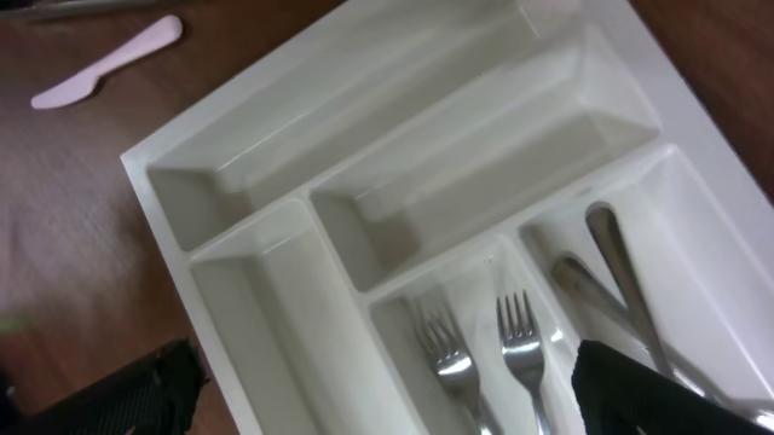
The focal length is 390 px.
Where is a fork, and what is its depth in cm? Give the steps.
Location: (520, 343)
Endpoints: (508, 368), (543, 361)
Size in pixels = sqrt((543 - 508)^2 + (368 - 361)^2) = 36 px
True size: about 2.3 cm
Depth = focal length * true size / size in pixels = 390 * 2.3 / 36 = 24.9 cm
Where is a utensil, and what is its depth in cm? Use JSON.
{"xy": [162, 34], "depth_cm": 34.1}
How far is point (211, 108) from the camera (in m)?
0.277
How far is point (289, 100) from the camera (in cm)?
29.1
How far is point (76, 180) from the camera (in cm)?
36.0
